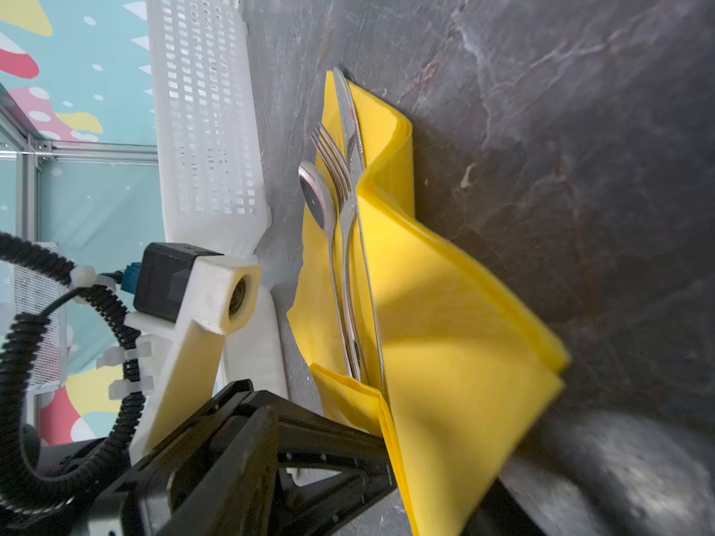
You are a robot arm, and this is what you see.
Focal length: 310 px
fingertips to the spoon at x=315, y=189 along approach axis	0.125 metres
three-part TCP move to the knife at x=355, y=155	0.004 metres to the right, 0.058 metres up, 0.100 metres forward
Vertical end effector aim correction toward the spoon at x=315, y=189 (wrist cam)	Up
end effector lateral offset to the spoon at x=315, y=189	0.020 metres to the left
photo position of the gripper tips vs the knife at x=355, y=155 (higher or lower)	Lower
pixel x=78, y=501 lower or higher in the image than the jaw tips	Lower
